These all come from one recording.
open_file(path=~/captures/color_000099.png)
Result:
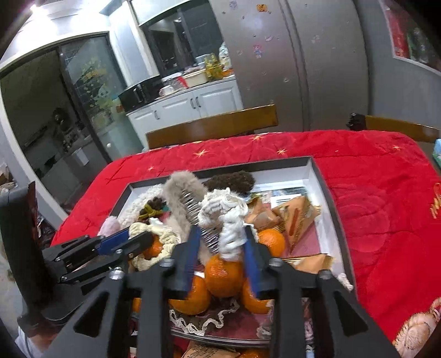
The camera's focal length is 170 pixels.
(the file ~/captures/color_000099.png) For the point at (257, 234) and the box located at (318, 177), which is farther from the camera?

box located at (318, 177)

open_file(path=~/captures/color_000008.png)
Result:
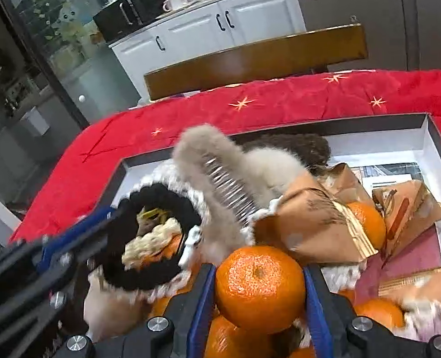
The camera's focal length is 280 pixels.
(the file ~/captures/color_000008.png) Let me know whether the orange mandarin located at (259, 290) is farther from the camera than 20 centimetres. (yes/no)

No.

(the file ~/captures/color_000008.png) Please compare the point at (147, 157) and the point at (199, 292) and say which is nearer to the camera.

point at (199, 292)

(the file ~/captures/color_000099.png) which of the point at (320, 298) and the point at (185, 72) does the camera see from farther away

point at (185, 72)

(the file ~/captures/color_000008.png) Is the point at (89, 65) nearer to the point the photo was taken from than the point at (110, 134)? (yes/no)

No.

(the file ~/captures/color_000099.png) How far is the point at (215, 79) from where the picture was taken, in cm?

133.7

